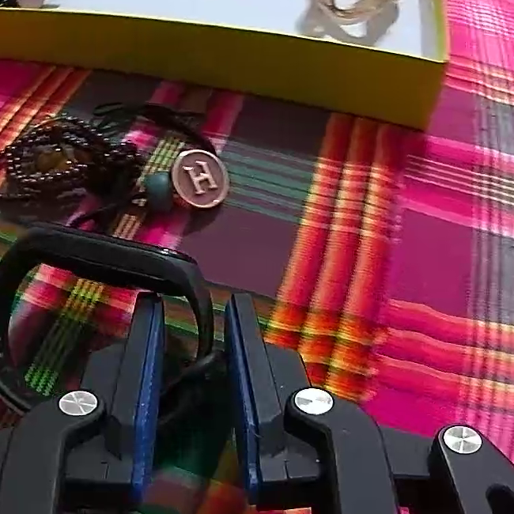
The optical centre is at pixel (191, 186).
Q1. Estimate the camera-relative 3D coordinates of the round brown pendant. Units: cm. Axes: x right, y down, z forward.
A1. (0.4, -0.4, 16.3)

